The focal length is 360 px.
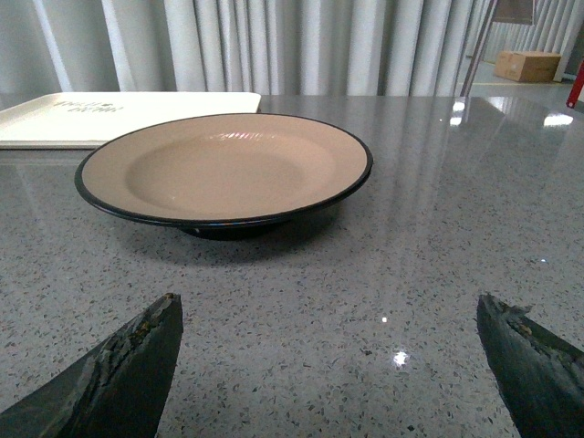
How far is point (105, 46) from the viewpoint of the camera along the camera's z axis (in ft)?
2.278

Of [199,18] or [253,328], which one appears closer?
[253,328]

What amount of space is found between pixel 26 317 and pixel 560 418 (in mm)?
243

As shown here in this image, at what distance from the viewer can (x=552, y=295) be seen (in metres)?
0.223

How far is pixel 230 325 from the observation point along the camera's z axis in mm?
199

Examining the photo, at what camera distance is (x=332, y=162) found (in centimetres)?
30.3

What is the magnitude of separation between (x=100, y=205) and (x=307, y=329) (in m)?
0.142

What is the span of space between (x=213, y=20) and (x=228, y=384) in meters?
0.640

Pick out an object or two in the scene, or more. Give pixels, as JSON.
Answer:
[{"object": "cardboard box", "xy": [527, 65]}]

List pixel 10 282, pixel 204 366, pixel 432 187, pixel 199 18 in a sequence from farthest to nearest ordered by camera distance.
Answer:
1. pixel 199 18
2. pixel 432 187
3. pixel 10 282
4. pixel 204 366

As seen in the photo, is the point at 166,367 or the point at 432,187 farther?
the point at 432,187

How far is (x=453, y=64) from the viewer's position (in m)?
0.689

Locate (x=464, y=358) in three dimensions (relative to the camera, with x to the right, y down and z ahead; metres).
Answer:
(0.087, 0.068, 0.181)

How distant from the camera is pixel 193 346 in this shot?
0.186 m

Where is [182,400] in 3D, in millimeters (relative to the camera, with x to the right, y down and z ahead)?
(-49, 79, 161)

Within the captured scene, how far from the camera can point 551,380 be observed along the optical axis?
75mm

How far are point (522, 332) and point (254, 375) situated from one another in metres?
0.123

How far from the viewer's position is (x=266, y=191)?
30.4 centimetres
